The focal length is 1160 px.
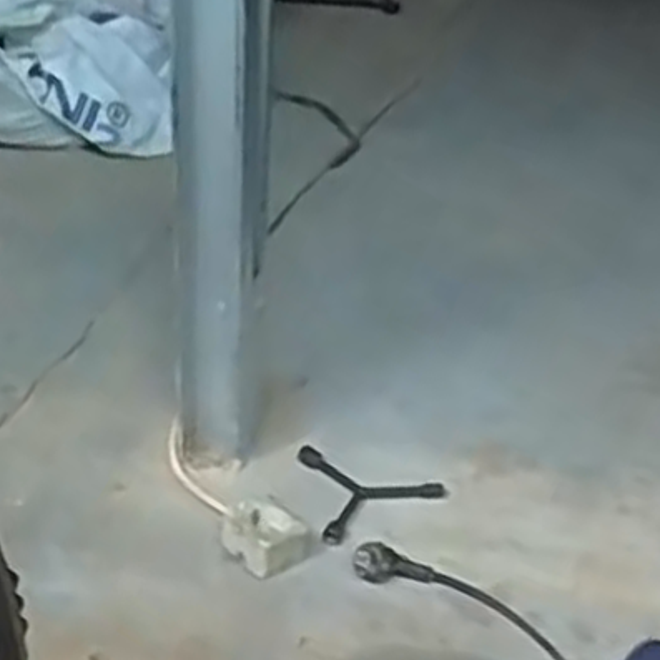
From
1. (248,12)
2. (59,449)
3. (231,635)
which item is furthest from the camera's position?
(59,449)

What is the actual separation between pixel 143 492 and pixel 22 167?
103.7 centimetres

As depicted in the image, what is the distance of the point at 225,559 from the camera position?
106.5 cm

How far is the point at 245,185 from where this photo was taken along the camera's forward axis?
111.7cm

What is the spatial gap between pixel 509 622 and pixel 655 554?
190 mm

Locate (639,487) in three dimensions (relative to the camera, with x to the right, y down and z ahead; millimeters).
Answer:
(325, 167, 1240)

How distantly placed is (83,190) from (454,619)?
1.32 meters

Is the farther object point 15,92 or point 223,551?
point 15,92

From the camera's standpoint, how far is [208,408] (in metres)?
1.24

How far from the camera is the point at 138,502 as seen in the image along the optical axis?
115.2cm

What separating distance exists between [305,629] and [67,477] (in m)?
0.33

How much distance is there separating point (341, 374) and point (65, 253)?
1.891 ft

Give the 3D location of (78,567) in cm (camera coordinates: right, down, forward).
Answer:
(-23.4, 22.1, 105.3)

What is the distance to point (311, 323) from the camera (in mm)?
1526

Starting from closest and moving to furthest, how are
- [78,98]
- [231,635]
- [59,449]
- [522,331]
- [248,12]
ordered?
1. [231,635]
2. [248,12]
3. [59,449]
4. [522,331]
5. [78,98]

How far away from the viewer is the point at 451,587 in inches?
41.52

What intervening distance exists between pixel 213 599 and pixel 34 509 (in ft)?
0.75

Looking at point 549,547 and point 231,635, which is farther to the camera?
point 549,547

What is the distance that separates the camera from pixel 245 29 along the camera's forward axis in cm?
106.8

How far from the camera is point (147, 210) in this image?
210.1cm

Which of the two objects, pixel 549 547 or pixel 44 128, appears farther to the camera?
pixel 44 128

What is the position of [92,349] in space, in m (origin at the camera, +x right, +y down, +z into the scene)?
(-0.319, 0.026, 1.540)

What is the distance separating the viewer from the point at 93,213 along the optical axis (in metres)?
2.02
